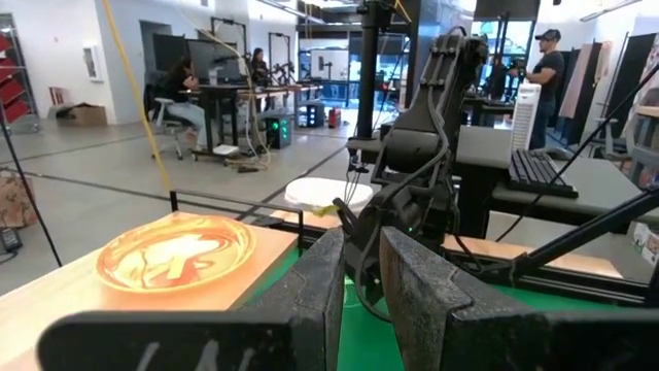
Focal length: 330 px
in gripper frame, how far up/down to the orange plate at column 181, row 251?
down: 5.2 in

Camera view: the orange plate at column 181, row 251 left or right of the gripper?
left

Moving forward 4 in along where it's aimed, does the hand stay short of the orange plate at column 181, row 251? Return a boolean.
true

